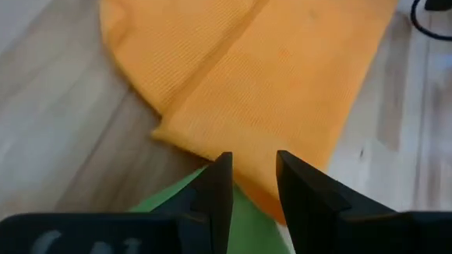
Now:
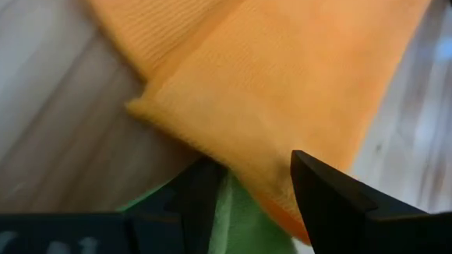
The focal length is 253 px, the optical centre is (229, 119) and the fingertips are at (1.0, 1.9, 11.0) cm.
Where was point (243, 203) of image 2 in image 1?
[237, 196]
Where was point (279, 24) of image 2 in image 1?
[256, 66]
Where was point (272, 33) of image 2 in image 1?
[251, 73]
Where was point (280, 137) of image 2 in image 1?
[263, 143]
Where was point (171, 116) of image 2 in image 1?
[181, 137]
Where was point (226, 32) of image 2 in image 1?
[215, 78]
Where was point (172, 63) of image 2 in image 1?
[178, 102]
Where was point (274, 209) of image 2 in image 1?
[259, 196]
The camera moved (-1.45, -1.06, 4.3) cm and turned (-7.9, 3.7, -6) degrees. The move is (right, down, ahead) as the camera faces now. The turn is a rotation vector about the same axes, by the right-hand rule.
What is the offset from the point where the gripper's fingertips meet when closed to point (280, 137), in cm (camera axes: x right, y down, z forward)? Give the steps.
Same point in image 1: (263, 143)
Lens distortion: small
Corrected for the turn = (263, 143) rotated by (7.9, -3.7, 6) degrees = (246, 111)
Shift in x = 246 - 280 = -34 px
Pixels from centre = 246 - 229 = 17 px
Depth = (focal length * move right - pixels from centre * move ahead) / shift = (253 * (-1.45) - 17 * 4.3) / (-34) = (-366.85 - 73.1) / (-34) = -439.95 / (-34) = 12.9 cm
Right of the camera = (x - centre x) * depth / focal length = (280 - 229) * 12.9 / 253 = 2.6 cm
Down from the camera = (y - centre y) * depth / focal length = (137 - 119) * 12.9 / 253 = 0.9 cm
Offset = (right, down, depth) - fingertips = (2.6, 0.9, 12.9) - (1.0, 1.9, 11.0) = (1.6, -1.0, 1.9) cm
Between the fingers? no
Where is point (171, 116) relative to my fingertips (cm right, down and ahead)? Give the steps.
Same point in image 1: (181, 137)
Lens distortion: small
Corrected for the turn = (181, 137) rotated by (7.9, -3.7, 6) degrees = (164, 96)
Shift in y = 96 - 116 = -20 px
Pixels from centre = 96 - 119 = -23 px
Depth = (focal length * move down - pixels from centre * move ahead) / shift = (253 * (-1.06) - (-23) * 4.3) / (-20) = (-268.18 - (-98.9)) / (-20) = -169.28 / (-20) = 8.5 cm
Right of the camera = (x - centre x) * depth / focal length = (171 - 229) * 8.5 / 253 = -1.9 cm
Down from the camera = (y - centre y) * depth / focal length = (116 - 119) * 8.5 / 253 = -0.1 cm
Offset = (right, down, depth) - fingertips = (-1.9, -0.1, 8.5) - (1.0, 1.9, 11.0) = (-2.9, -2.0, -2.5) cm
Between the fingers? no
